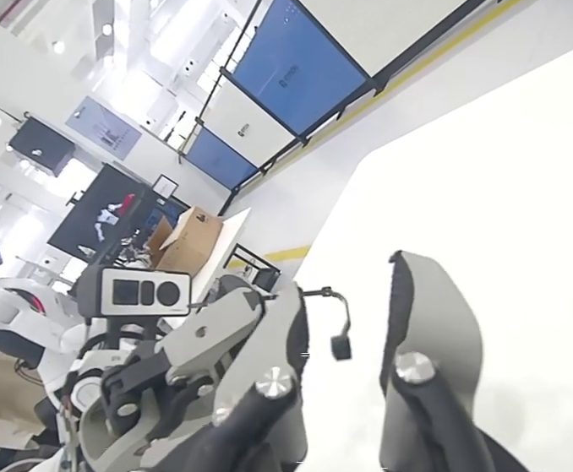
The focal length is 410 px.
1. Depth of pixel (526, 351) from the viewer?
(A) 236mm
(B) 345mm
(A)
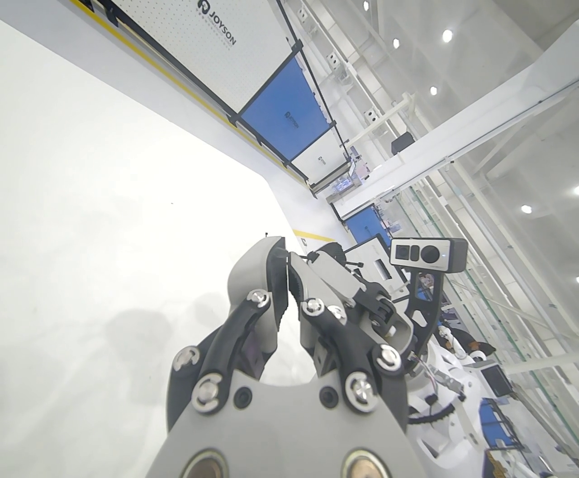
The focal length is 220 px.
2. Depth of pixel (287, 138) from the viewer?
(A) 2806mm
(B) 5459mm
(A)
